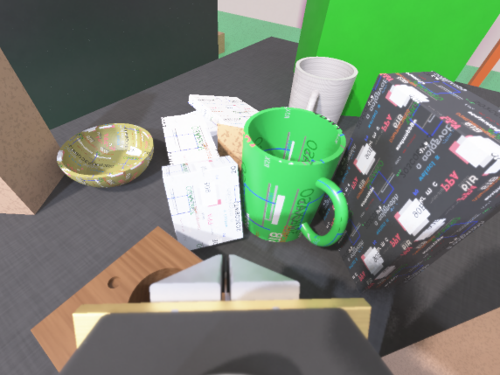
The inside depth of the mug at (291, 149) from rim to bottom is 10.5 centimeters.
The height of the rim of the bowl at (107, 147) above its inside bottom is 3.1 centimeters.
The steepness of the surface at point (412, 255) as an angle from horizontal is 90 deg.
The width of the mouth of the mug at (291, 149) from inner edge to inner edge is 8.0 centimeters.
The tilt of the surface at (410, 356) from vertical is 0 deg.
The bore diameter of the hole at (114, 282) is 0.9 centimeters.
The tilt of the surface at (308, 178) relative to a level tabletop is 90 deg.
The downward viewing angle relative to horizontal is 45 deg.
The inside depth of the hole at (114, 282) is 0.3 centimeters.
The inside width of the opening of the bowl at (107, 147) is 10.2 centimeters.
